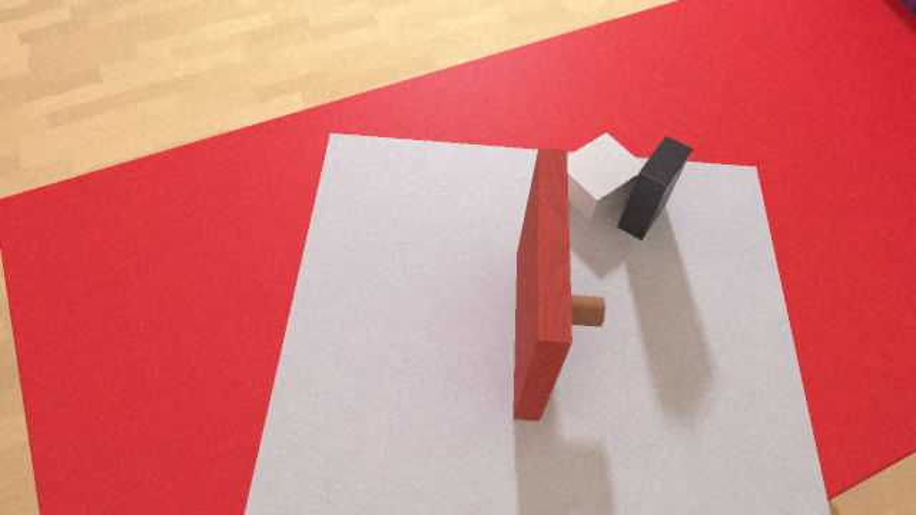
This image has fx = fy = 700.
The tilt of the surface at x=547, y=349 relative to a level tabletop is 90°.
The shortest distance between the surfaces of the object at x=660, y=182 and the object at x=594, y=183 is 4 mm.
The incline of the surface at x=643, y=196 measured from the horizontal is 90°.
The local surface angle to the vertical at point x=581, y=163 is 90°.
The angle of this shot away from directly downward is 33°.
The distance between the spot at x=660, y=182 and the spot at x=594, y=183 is 75 mm.
